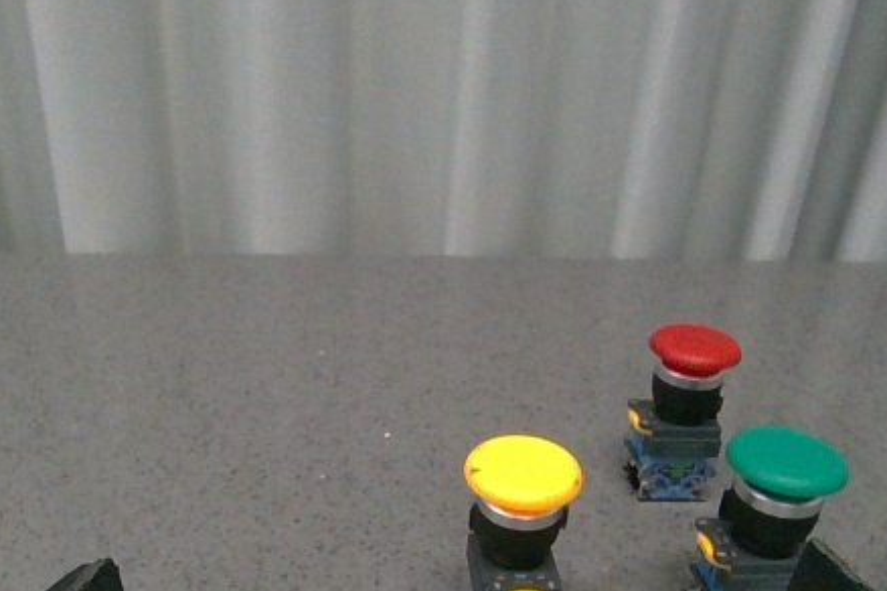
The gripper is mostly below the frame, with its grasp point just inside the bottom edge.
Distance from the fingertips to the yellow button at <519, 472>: 16.8 centimetres.
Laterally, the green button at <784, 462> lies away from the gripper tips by 13.2 centimetres to the right.
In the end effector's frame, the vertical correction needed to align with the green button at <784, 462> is 8.2 centimetres down.
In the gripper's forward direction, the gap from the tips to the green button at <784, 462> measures 14.8 centimetres.
